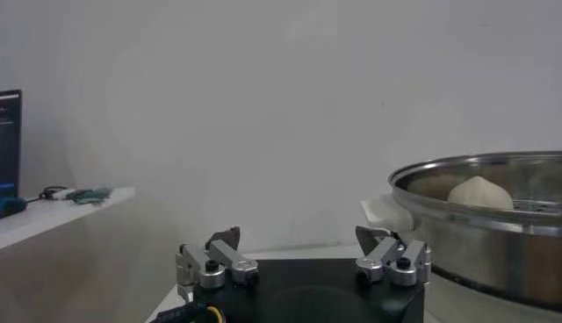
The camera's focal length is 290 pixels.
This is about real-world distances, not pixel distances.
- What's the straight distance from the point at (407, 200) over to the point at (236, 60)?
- ~19.7 inches
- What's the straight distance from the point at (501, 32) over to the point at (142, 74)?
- ~31.2 inches
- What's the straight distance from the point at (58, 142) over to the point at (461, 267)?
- ~33.7 inches
